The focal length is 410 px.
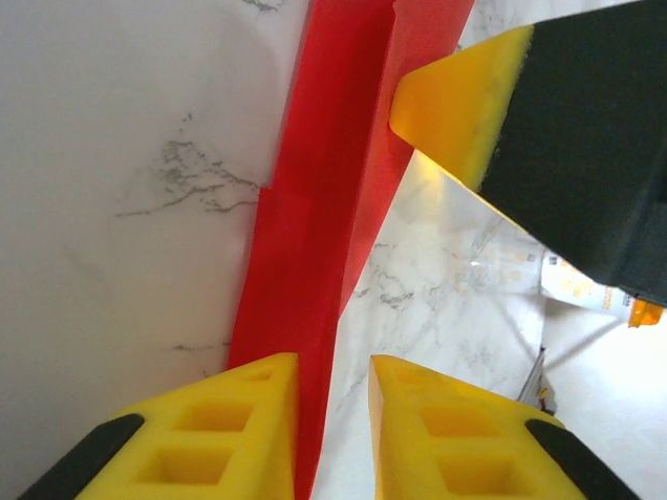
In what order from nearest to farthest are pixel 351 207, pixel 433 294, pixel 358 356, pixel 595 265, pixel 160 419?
pixel 160 419, pixel 595 265, pixel 351 207, pixel 358 356, pixel 433 294

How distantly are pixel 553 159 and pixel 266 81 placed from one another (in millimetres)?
63

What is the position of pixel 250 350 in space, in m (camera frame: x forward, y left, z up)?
(0.094, 0.019, -0.023)

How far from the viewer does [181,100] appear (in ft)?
0.243

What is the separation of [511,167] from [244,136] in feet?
0.186

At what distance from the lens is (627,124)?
0.252 feet

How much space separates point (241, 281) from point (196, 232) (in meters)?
0.017

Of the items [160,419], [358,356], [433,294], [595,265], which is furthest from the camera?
[433,294]

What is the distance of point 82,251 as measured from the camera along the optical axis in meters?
0.064

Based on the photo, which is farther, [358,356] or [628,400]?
[628,400]

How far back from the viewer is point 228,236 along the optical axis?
0.287ft

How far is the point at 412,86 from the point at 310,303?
2.42 inches

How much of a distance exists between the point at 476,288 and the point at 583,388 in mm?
485

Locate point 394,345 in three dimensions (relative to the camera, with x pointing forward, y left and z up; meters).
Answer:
(0.167, -0.025, -0.039)

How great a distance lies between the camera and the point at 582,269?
0.084m

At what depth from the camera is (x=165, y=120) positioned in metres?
0.072

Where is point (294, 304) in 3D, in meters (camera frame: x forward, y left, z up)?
(0.100, 0.010, -0.013)

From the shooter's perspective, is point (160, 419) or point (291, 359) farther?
point (291, 359)

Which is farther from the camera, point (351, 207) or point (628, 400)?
point (628, 400)

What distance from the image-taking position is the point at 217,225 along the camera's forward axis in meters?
0.085

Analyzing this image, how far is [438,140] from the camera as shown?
9.7cm

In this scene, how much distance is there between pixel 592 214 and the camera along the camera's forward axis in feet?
0.267

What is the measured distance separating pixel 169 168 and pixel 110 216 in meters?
0.014
